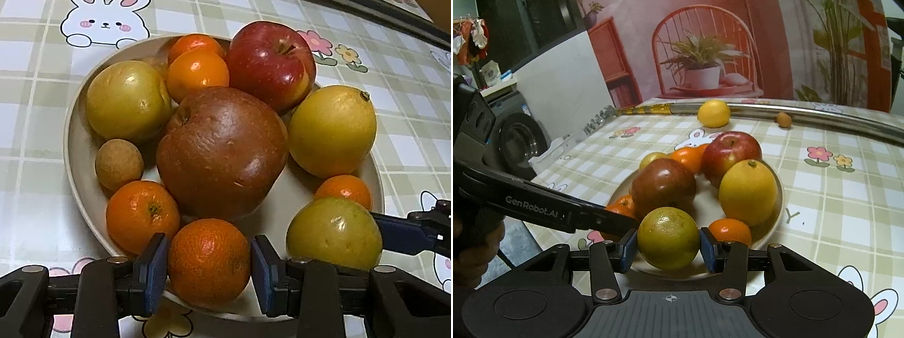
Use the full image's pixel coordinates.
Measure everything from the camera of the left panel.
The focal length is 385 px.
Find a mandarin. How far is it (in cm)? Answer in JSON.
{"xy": [209, 262], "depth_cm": 12.7}
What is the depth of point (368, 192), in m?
0.206
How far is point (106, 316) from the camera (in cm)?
7.3
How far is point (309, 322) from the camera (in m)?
0.069
